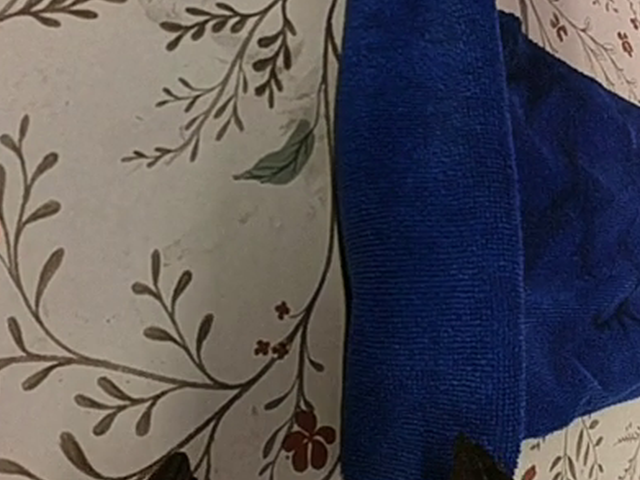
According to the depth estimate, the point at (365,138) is 14.2 centimeters from the camera.
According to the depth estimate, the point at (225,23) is 13.5 centimeters from the camera.
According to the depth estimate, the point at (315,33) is 15.1 centimeters from the camera.
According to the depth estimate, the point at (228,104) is 13.3 centimeters from the camera.
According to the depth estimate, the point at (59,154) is 11.0 centimeters from the camera.
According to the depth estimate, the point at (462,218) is 12.5 centimeters from the camera.
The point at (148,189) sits 12.0 centimeters from the camera.
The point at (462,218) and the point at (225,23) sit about 7.7 centimeters from each other.
